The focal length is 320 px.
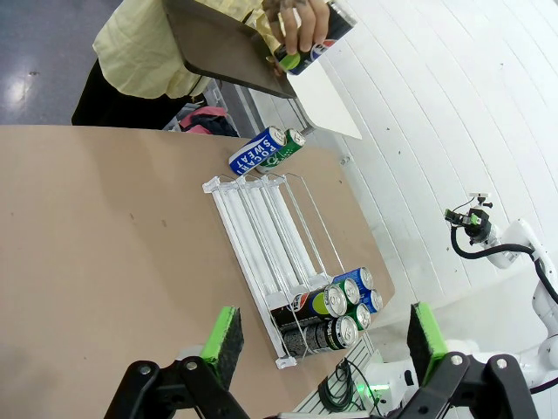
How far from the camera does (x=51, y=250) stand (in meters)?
0.338

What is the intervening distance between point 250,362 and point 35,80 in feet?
5.639

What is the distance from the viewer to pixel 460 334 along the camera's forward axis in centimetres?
167.4

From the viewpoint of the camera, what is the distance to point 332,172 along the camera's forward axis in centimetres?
107.6

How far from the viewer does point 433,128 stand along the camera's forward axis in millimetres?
1735

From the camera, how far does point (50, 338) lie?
0.958ft

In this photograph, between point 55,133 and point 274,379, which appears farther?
point 274,379

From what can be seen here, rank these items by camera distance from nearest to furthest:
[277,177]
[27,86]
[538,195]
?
[277,177] < [27,86] < [538,195]

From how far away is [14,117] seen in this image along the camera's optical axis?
107.9cm

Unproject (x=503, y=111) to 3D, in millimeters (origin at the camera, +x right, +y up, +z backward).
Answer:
(1326, 597, -1452)

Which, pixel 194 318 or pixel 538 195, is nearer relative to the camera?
pixel 194 318

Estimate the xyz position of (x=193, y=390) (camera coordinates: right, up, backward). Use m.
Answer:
(-0.026, -0.054, -0.084)

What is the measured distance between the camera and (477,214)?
0.786m

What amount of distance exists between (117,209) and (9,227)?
17.4 centimetres

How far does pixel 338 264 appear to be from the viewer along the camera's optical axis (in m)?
0.852

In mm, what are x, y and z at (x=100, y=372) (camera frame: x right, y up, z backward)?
(-225, -202, -322)

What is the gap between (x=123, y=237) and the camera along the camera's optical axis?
43.1 cm

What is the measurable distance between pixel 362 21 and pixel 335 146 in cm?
94.4

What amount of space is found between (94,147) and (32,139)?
0.108 meters

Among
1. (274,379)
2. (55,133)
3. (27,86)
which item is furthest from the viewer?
(27,86)

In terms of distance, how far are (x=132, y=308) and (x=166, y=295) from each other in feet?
0.202

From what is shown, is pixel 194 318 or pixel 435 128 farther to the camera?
pixel 435 128

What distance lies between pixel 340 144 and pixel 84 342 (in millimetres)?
2026
